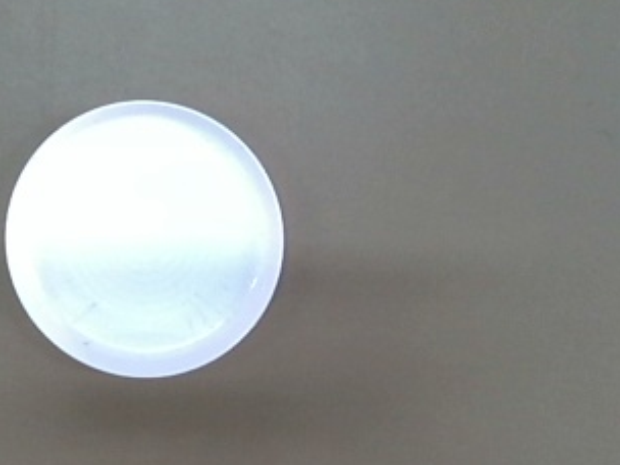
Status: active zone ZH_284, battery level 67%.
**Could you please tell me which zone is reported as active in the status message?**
The active zone is ZH_284.

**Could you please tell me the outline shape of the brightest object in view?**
Round, like a circle.

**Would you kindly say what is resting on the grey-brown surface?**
A white plate-like object.

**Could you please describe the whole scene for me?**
A round, white, plate-like object sits toward the left on a plain grey-brown surface. It is brightly lit, with a slightly bluish rim, and the rest of the surface looks empty.

**Please tell me the depth of the point at pixel [145, 237] as seen from the camera.**
53.0 cm.

